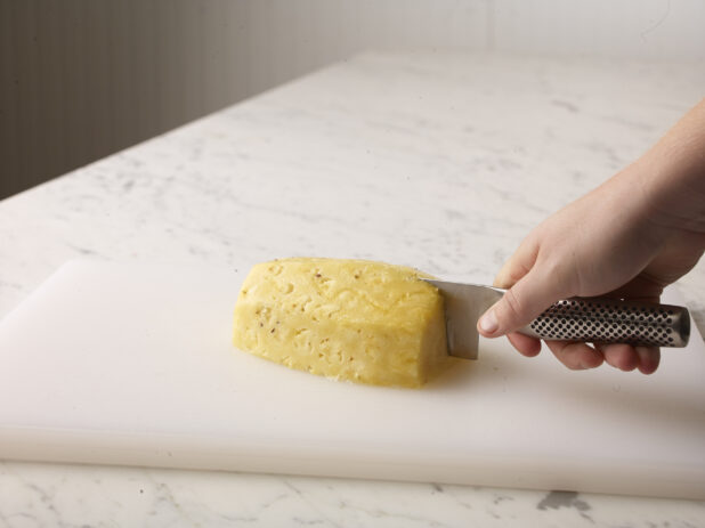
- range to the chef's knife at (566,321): 852 mm.
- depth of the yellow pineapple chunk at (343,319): 863 mm.
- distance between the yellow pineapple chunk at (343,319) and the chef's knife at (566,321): 138 mm.
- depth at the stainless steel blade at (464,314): 882 mm.
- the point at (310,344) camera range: 869 mm.
